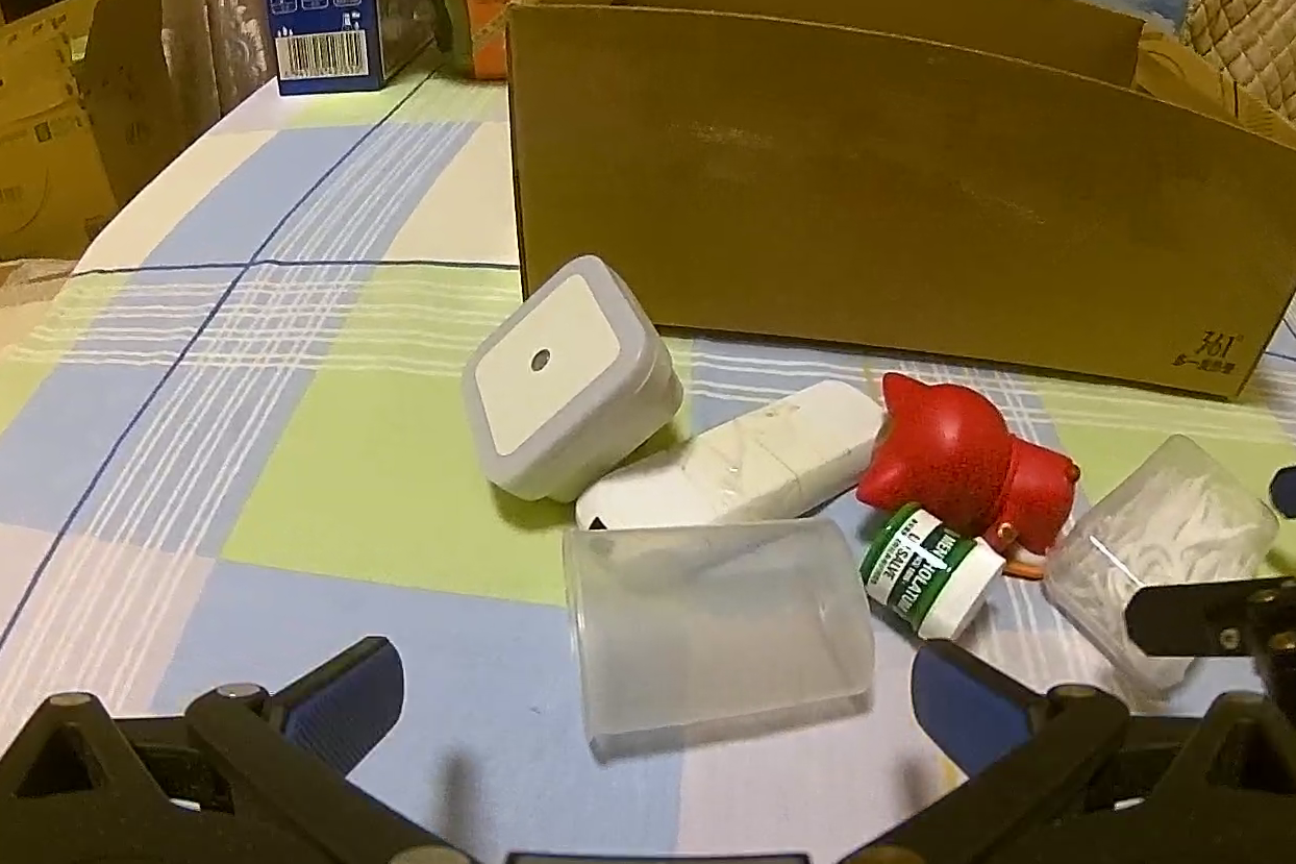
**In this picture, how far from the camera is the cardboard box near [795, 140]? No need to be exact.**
9 inches

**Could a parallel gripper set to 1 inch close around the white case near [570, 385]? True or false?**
False

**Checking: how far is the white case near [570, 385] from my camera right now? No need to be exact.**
9 inches

